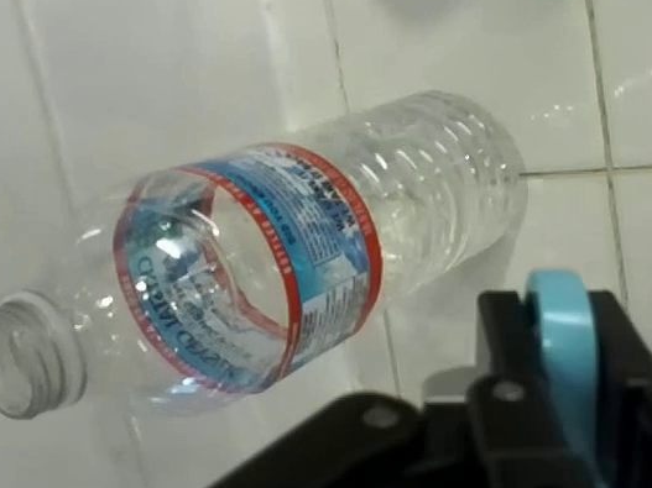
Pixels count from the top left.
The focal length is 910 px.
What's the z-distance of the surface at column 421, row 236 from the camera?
27.7 centimeters
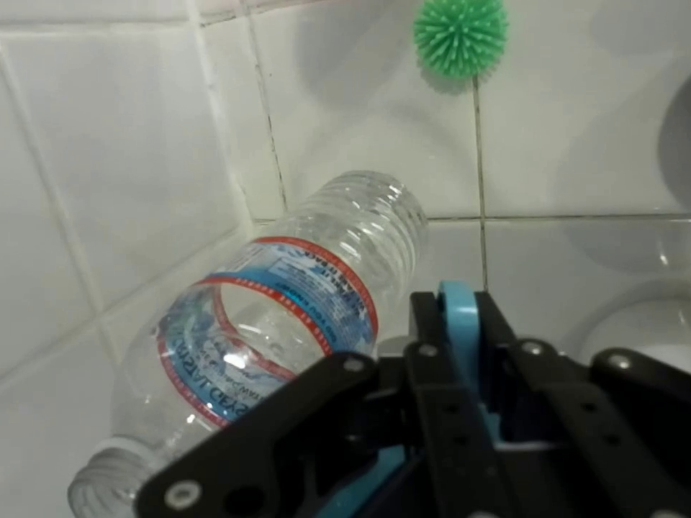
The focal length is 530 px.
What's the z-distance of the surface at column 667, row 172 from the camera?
22.5 centimeters
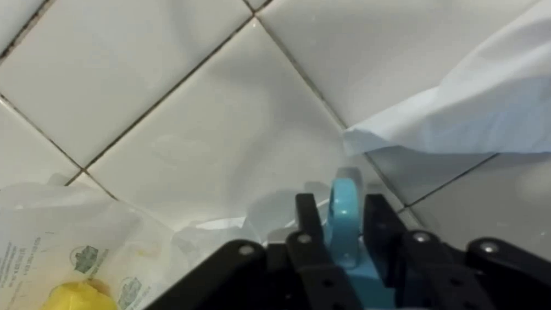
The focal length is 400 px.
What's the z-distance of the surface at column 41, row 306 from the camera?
21.3 centimeters
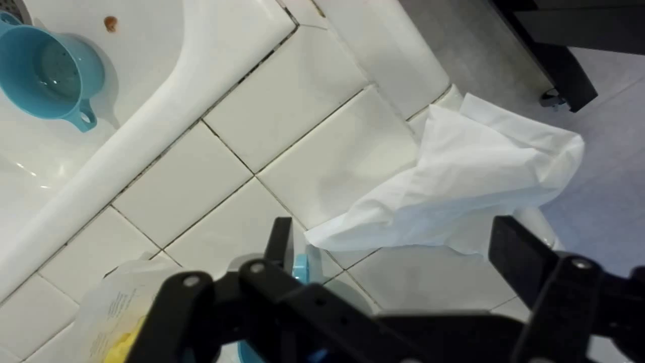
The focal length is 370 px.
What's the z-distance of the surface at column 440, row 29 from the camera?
106.5 centimeters
